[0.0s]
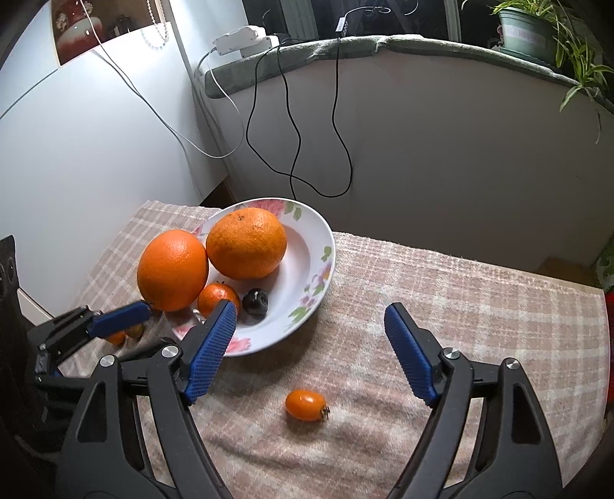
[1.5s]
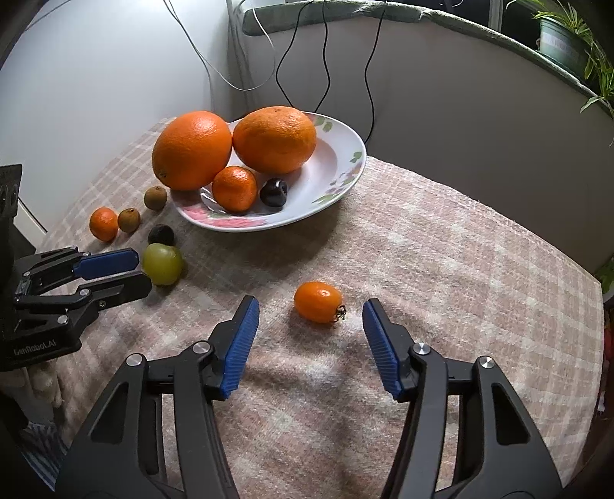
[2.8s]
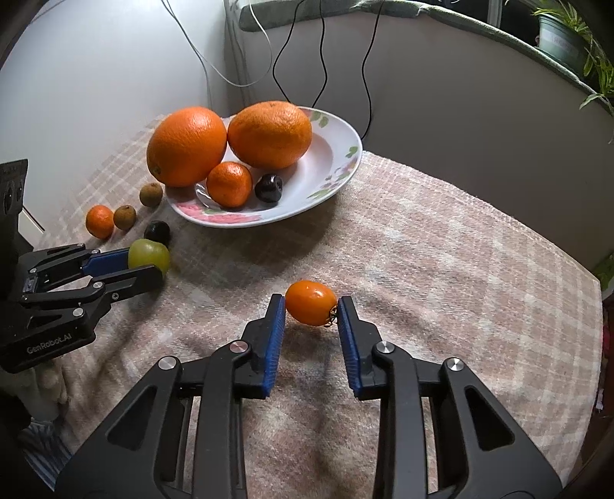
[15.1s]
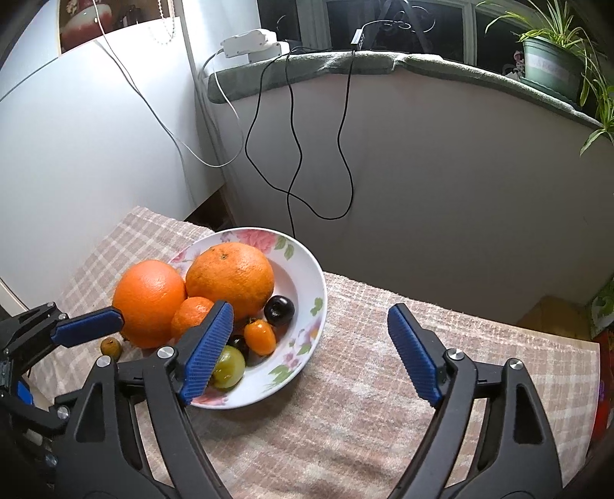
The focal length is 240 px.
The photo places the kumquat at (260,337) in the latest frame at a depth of 160 millimeters.
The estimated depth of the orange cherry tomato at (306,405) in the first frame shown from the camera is 128 millimeters.
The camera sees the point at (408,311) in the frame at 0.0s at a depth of 178 millimeters.
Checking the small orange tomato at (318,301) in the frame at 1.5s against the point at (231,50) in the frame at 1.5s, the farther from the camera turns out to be the point at (231,50) in the frame at 1.5s.
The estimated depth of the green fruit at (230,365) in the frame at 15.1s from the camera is 134 millimeters.
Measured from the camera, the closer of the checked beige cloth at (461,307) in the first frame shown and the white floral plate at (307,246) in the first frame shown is the checked beige cloth.
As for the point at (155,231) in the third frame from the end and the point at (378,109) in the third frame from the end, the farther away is the point at (378,109) in the third frame from the end.
